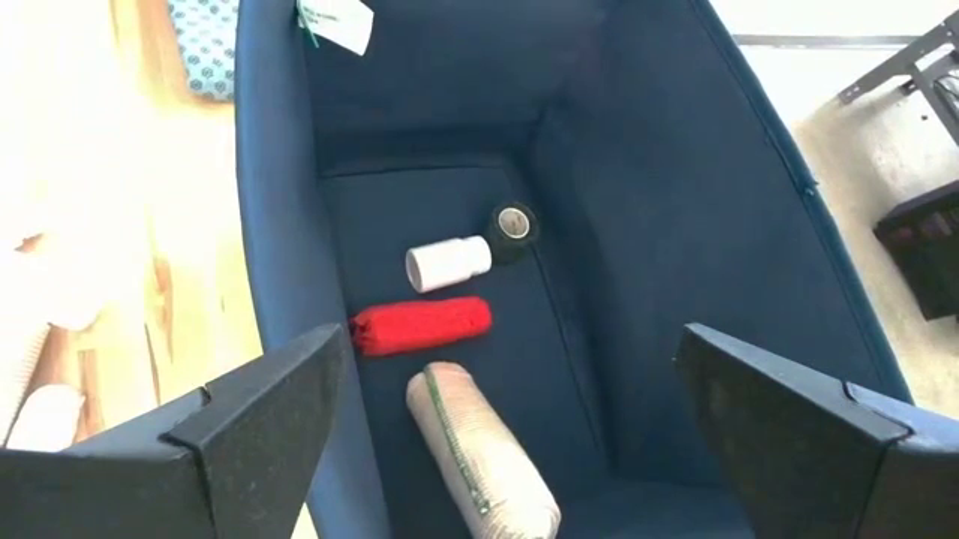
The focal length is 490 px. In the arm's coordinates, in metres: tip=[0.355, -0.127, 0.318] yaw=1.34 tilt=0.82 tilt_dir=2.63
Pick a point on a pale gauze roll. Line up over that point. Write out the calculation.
Pale gauze roll: pixel (478, 448)
Where the gripper would land: (376, 449)
Error right in the image: about 0.058 m
Error up in the image: about -0.004 m
Image right, in the arm's axes = (cos(yaw), sin(yaw)) = (cos(1.34), sin(1.34)) = (0.229, 0.973)
Image up, in the arm's axes = (-sin(yaw), cos(yaw)) = (-0.973, 0.229)
Move = error right * image right + error up * image up = 0.058 * (0.229, 0.973) + (-0.004) * (-0.973, 0.229) = (0.017, 0.056) m
Goal = tip + move = (0.355, -0.127) + (0.017, 0.056) = (0.372, -0.071) m
Distance to move = sqrt(0.017^2 + 0.056^2) = 0.059 m
Lined up before moving (within 0.02 m)? 0.059 >= 0.02, so no
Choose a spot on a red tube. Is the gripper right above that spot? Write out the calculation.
Red tube: pixel (423, 325)
Where the gripper would land: (376, 449)
Error right in the image: about 0.028 m
Error up in the image: about 0.098 m
Image right, in the arm's axes = (cos(yaw), sin(yaw)) = (cos(1.34), sin(1.34)) = (0.229, 0.973)
Image up, in the arm's axes = (-sin(yaw), cos(yaw)) = (-0.973, 0.229)
Move = error right * image right + error up * image up = 0.028 * (0.229, 0.973) + 0.098 * (-0.973, 0.229) = (-0.089, 0.050) m
Goal = tip + move = (0.355, -0.127) + (-0.089, 0.050) = (0.266, -0.077) m
Distance to move = sqrt((-0.089)^2 + 0.050^2) = 0.102 m
Lined up (within 0.02 m)? 0.102 >= 0.02, so no
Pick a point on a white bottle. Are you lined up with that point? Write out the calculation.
White bottle: pixel (448, 262)
Where the gripper would land: (376, 449)
Error right in the image: about 0.048 m
Error up in the image: about 0.158 m
Image right, in the arm's axes = (cos(yaw), sin(yaw)) = (cos(1.34), sin(1.34)) = (0.229, 0.973)
Image up, in the arm's axes = (-sin(yaw), cos(yaw)) = (-0.973, 0.229)
Move = error right * image right + error up * image up = 0.048 * (0.229, 0.973) + 0.158 * (-0.973, 0.229) = (-0.143, 0.083) m
Goal = tip + move = (0.355, -0.127) + (-0.143, 0.083) = (0.212, -0.044) m
Distance to move = sqrt((-0.143)^2 + 0.083^2) = 0.165 m
Lined up (within 0.02 m)? 0.165 >= 0.02, so no
